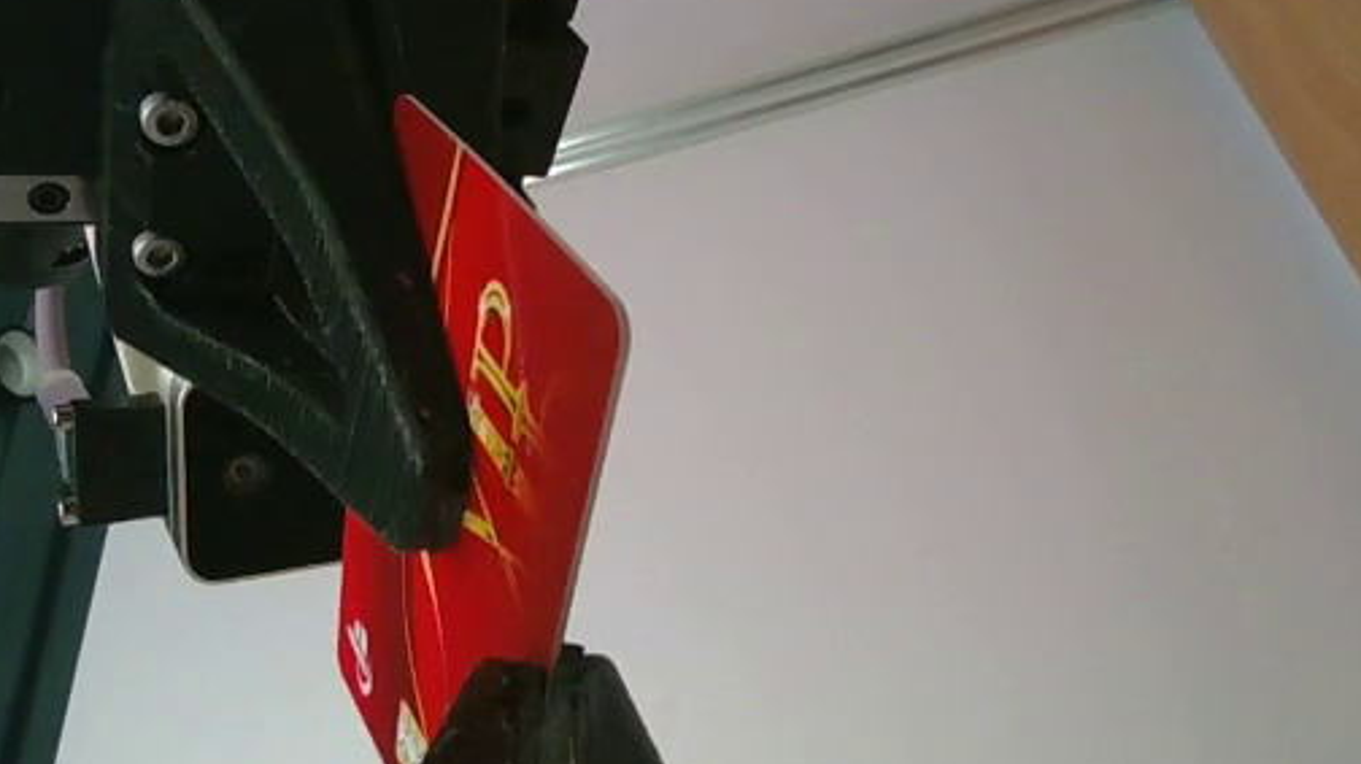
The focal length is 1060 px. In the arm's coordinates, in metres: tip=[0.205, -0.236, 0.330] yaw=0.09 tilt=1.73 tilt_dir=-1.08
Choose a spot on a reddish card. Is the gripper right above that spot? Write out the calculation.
Reddish card: at (536, 328)
Spot straight below the gripper: (581, 709)
Offset right in the picture ≈ -0.024 m
Offset up in the picture ≈ -0.024 m (as if seen from straight overhead; perspective puts the point's pixel above the landing spot)
Picture right, in the arm's axes = (cos(yaw), sin(yaw)) = (cos(0.09), sin(0.09)) = (0.996, 0.090)
Picture up, in the arm's axes = (-sin(yaw), cos(yaw)) = (-0.090, 0.996)
Move = offset right × picture right + offset up × picture up = -0.024 × (0.996, 0.090) + (-0.024) × (-0.090, 0.996) = (-0.022, -0.026) m
New position = tip + move = (0.205, -0.236) + (-0.022, -0.026) = (0.183, -0.262) m
Length of the move = √((-0.022)² + (-0.026)²) = 0.034 m
Lined up (within 0.02 m)? 0.034 ≥ 0.02, so no
